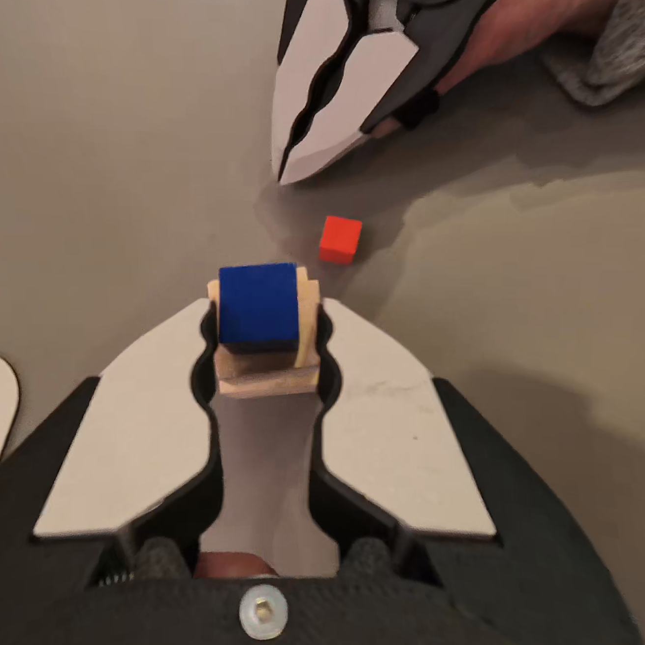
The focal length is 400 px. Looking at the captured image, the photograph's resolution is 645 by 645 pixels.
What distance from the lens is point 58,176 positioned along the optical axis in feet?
0.823

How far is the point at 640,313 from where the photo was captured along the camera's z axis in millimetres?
256

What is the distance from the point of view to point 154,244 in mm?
245

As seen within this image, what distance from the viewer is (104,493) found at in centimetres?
6.1

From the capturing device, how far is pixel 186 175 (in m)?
0.257

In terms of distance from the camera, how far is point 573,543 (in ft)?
0.215

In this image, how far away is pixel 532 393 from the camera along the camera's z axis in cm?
24.1

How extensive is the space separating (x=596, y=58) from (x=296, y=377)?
257mm

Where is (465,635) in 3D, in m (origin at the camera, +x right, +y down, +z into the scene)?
(0.016, 0.037, 0.049)

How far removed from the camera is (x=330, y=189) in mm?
262

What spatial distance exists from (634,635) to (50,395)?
261mm

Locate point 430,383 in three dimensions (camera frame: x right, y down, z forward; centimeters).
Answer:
(2.3, 1.4, 9.5)

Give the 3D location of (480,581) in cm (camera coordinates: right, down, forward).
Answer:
(2.1, 3.6, 5.8)

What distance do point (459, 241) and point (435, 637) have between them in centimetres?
23.7

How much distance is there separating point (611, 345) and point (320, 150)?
0.644 ft

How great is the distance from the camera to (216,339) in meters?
0.123
